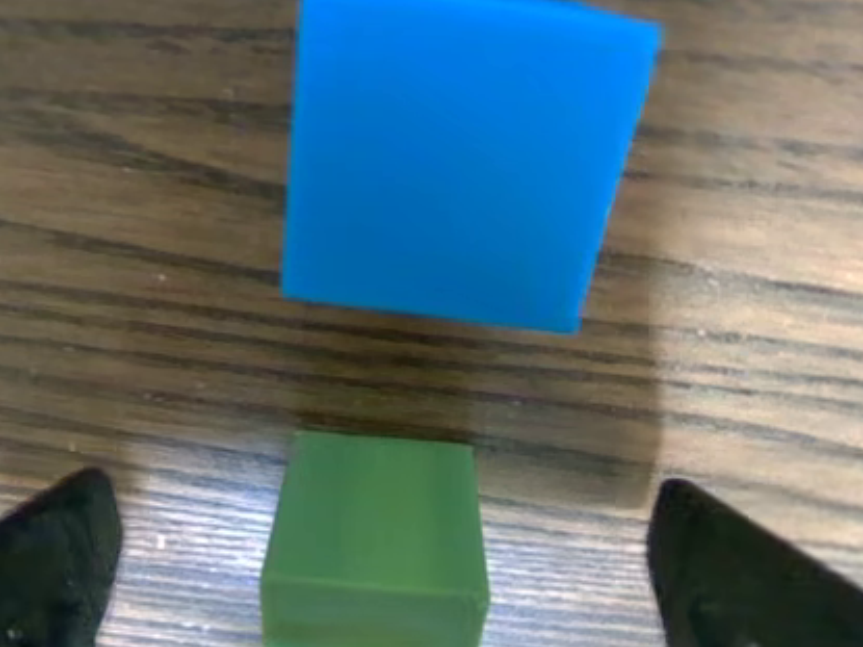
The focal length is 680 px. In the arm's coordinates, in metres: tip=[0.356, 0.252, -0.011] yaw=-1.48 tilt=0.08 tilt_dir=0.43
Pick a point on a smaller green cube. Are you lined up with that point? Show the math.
Smaller green cube: at (377, 541)
Where the gripper would land: (382, 509)
Gap right in the picture ≈ 0.000 m
Gap up in the picture ≈ 0.009 m, ignoring height (the point only appears below the landing spot because of the viewpoint)
Picture right, in the arm's axes = (cos(yaw), sin(yaw)) = (cos(-1.48), sin(-1.48)) = (0.091, -0.996)
Picture up, in the arm's axes = (-sin(yaw), cos(yaw)) = (0.996, 0.091)
Move = gap right × picture right + gap up × picture up = 0.000 × (0.091, -0.996) + 0.009 × (0.996, 0.091) = (0.009, 0.001) m
New position = tip + move = (0.356, 0.252) + (0.009, 0.001) = (0.365, 0.253) m
Length of the move = √(0.009² + 0.001²) = 0.009 m
Lined up (within 0.02 m)? 0.009 < 0.02, so yes
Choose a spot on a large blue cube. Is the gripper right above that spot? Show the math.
Large blue cube: at (468, 148)
Where the gripper would land: (382, 509)
Gap right in the picture ≈ 0.007 m
Gap up in the picture ≈ 0.058 m
Picture right, in the arm's axes = (cos(yaw), sin(yaw)) = (cos(-1.48), sin(-1.48)) = (0.091, -0.996)
Picture up, in the arm's axes = (-sin(yaw), cos(yaw)) = (0.996, 0.091)
Move = gap right × picture right + gap up × picture up = 0.007 × (0.091, -0.996) + 0.058 × (0.996, 0.091) = (0.058, -0.002) m
New position = tip + move = (0.356, 0.252) + (0.058, -0.002) = (0.414, 0.250) m
Length of the move = √(0.058² + (-0.002)²) = 0.058 m
Lined up (within 0.02 m)? 0.058 ≥ 0.02, so no
